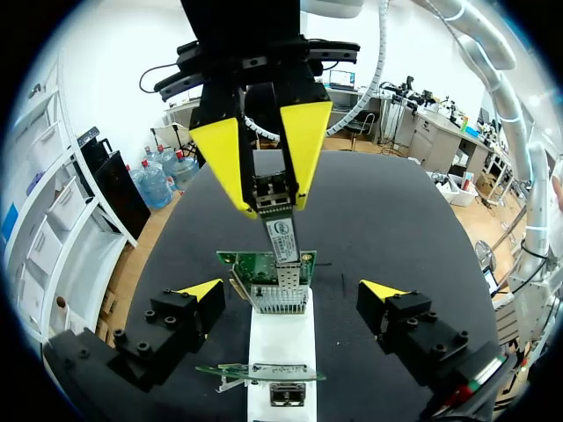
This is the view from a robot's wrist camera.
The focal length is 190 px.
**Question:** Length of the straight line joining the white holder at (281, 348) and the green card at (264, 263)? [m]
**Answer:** roughly 0.133 m

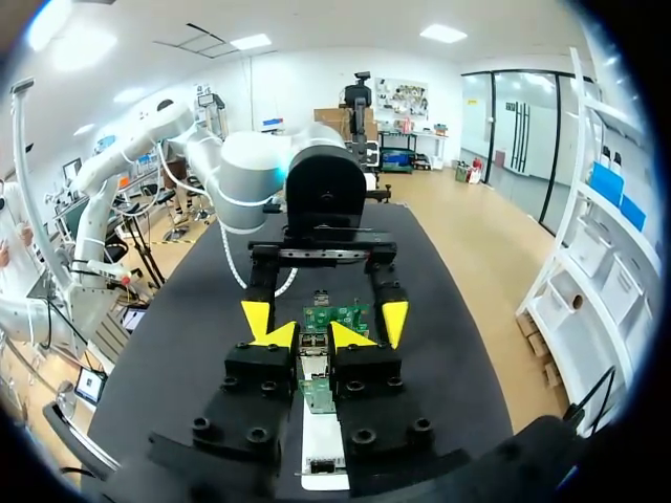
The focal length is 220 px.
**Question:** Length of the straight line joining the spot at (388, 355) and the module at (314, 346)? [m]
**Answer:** roughly 0.062 m

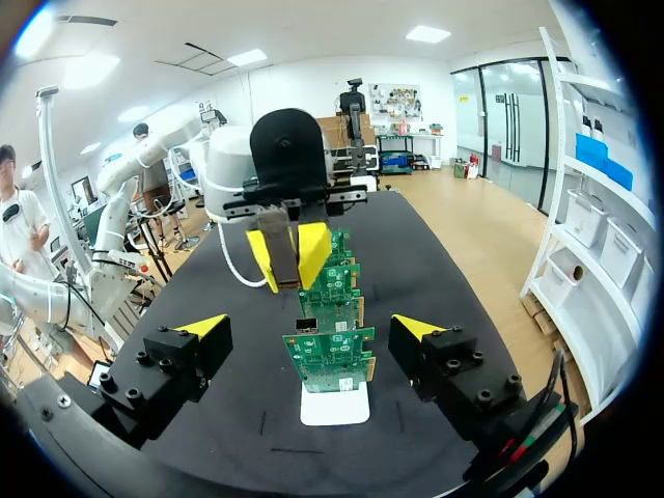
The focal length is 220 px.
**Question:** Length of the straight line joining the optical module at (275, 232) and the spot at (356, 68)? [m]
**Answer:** roughly 4.429 m

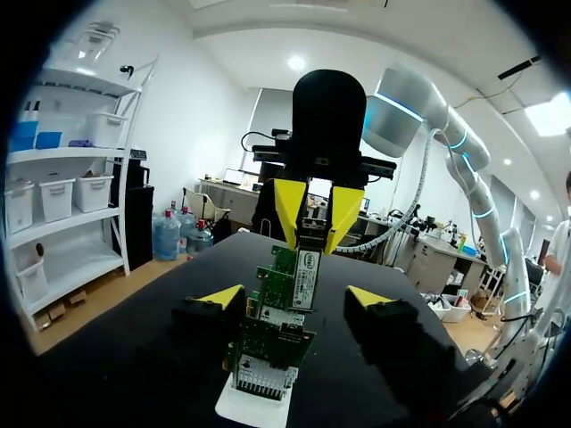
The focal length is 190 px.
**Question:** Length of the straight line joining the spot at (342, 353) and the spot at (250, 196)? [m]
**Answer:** roughly 3.086 m

